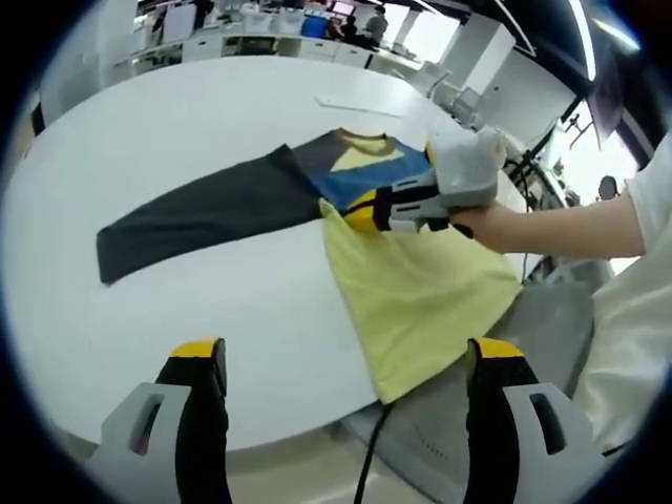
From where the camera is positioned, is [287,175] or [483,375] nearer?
[483,375]

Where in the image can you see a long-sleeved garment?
(420, 294)

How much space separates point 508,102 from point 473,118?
1814 mm

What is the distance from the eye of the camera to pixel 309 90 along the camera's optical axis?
51.6cm

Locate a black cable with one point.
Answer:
(368, 462)

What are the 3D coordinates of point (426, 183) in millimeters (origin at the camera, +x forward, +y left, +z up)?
(240, -95, 74)

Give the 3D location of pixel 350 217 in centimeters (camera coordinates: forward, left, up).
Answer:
(27.9, -0.6, 3.6)

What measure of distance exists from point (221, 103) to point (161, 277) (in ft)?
1.381

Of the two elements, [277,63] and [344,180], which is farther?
[277,63]

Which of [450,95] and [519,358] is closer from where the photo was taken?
[519,358]

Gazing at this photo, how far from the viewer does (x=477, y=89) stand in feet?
9.712

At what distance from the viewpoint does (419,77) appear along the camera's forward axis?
182.1cm

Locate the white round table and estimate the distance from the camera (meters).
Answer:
(210, 116), 0.339 meters

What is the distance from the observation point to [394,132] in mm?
505

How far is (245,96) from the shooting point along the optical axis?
0.414 metres

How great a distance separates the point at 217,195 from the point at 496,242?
345 millimetres

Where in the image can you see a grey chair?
[536,336]

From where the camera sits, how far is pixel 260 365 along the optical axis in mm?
174

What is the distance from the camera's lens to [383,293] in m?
0.248

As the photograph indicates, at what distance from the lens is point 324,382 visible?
7.26 inches

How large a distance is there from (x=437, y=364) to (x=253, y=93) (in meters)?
0.659
